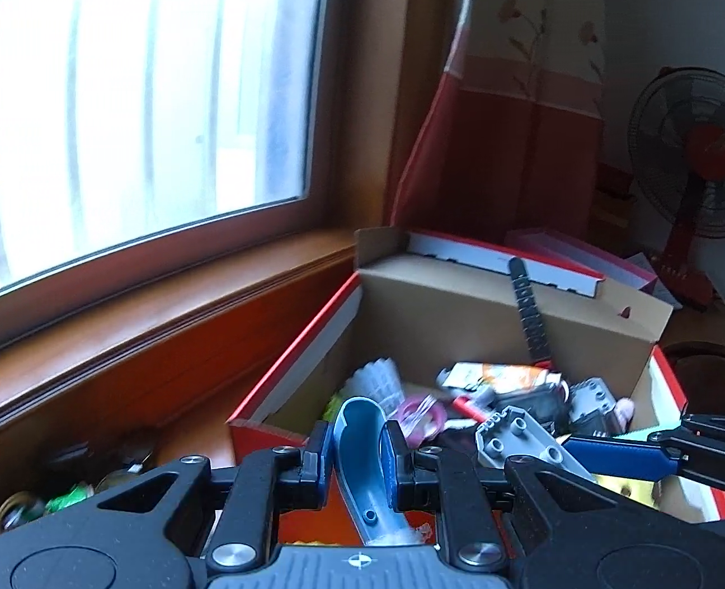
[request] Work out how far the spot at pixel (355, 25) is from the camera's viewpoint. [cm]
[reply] Approx. 52.6 cm.
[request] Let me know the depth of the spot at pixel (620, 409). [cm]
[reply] Approx. 36.2 cm.
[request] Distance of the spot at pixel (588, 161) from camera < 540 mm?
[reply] No.
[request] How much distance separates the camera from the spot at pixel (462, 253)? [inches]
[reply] Approx. 24.8 in.
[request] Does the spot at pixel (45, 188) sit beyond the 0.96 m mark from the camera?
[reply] No.
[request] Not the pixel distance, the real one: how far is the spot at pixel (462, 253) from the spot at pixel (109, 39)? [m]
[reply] Approx. 0.597 m.
